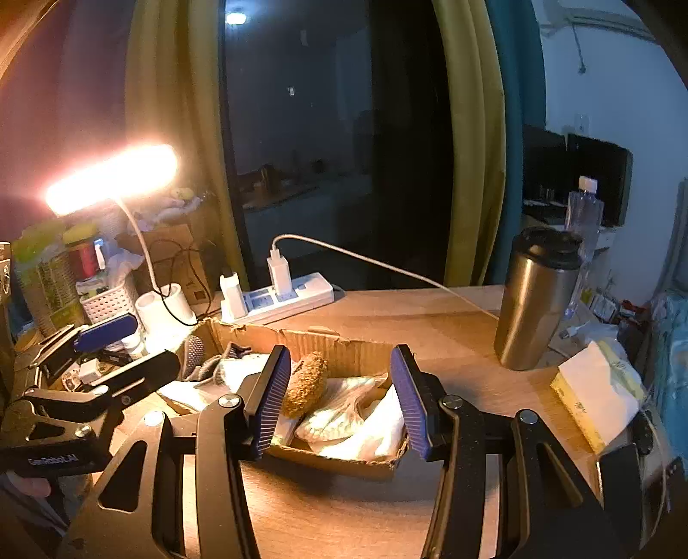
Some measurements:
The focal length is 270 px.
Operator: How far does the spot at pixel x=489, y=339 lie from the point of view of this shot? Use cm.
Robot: 32.9 cm
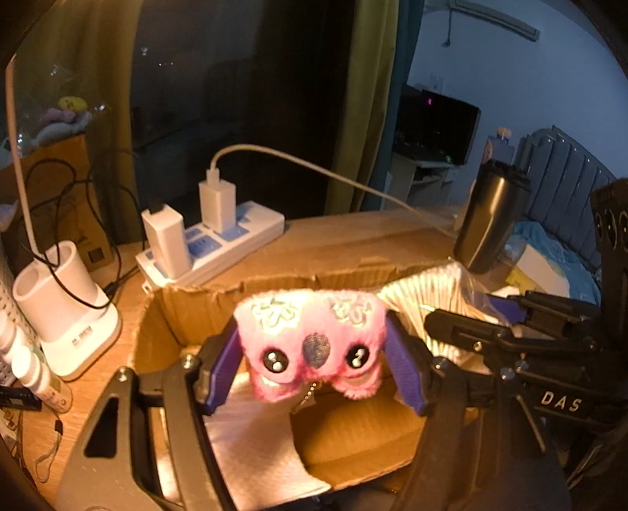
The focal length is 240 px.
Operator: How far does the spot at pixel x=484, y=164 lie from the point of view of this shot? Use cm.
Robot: 25.4 cm
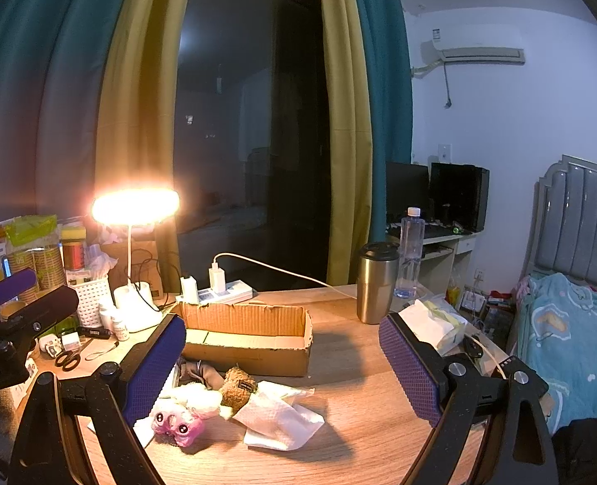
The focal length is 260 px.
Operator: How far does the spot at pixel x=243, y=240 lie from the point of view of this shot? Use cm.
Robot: 101.9 cm
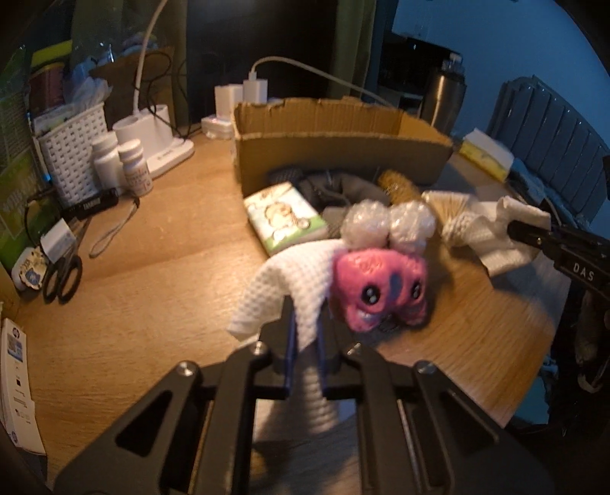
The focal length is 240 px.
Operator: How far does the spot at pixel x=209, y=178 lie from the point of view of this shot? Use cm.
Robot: 25.0 cm
